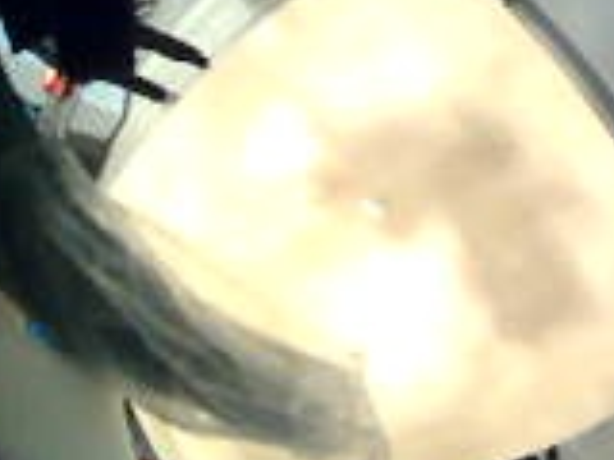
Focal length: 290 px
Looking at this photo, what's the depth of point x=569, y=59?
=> Estimated at 62.3 cm.
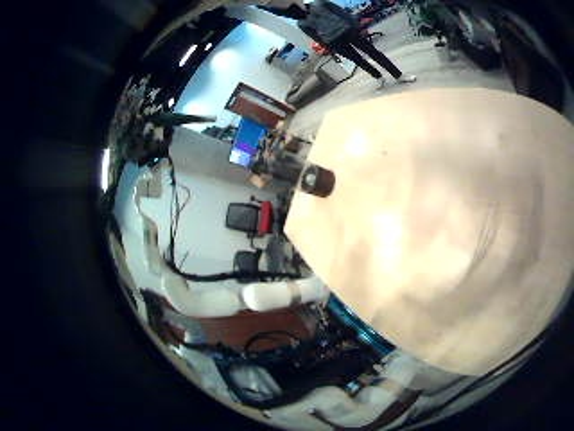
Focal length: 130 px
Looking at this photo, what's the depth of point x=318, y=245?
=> Estimated at 50.8 cm.
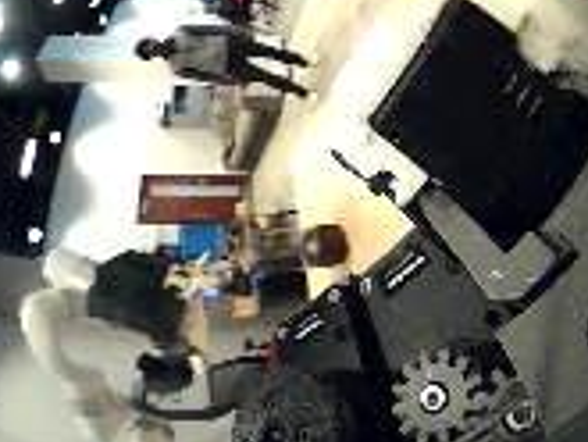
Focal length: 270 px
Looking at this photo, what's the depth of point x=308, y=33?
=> Estimated at 228.9 cm.
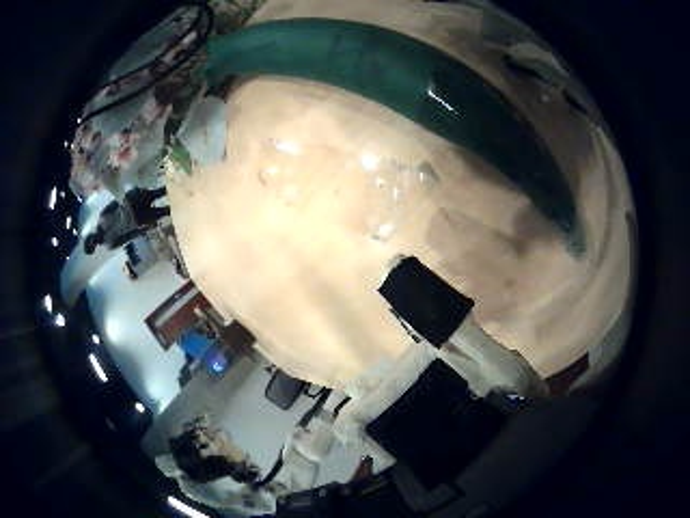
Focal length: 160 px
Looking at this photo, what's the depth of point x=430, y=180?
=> Estimated at 7.3 cm.
